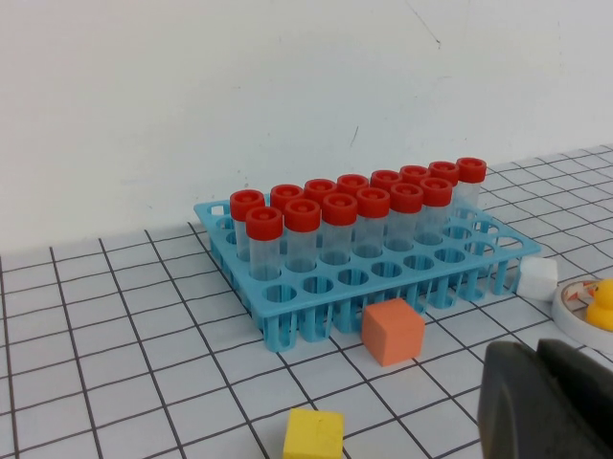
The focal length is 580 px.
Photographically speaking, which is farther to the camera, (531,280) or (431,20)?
(431,20)

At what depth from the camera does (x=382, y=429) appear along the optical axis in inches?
15.23

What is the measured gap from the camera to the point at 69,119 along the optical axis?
0.533 meters

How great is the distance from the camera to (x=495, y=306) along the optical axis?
52.8 cm

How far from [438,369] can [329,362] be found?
0.082 m

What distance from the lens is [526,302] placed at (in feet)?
1.763

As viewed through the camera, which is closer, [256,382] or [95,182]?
[256,382]

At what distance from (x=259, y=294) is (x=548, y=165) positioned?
618 mm

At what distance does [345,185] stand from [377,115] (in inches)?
9.46

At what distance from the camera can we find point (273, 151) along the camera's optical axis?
65.2 cm

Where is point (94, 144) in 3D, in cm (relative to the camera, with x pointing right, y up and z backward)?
(-20.2, 8.5, -55.3)

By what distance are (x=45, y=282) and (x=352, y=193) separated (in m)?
0.281

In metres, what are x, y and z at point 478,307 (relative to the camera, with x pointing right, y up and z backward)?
(0.152, -0.065, -0.524)

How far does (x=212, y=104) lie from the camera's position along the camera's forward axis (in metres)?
0.592

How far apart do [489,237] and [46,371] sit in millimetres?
382

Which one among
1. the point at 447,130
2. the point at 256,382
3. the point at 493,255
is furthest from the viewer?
the point at 447,130

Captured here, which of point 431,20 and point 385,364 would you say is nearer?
point 385,364

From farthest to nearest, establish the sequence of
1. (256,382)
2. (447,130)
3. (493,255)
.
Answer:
(447,130)
(493,255)
(256,382)

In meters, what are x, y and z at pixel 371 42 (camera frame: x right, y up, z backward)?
(0.069, 0.214, -0.648)

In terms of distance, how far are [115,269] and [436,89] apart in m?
0.439

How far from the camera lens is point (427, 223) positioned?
0.521 metres

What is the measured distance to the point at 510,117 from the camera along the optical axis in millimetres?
817

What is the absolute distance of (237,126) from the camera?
2.022ft
